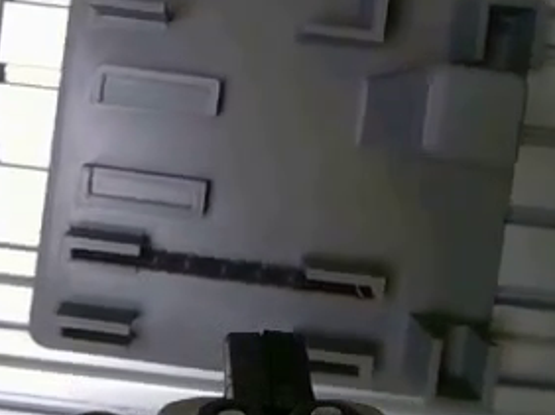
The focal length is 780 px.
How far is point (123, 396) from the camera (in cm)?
37.6
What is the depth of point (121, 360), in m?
0.375
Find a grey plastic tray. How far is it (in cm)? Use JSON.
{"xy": [288, 126], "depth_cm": 36.5}
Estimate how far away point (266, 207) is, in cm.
36.6
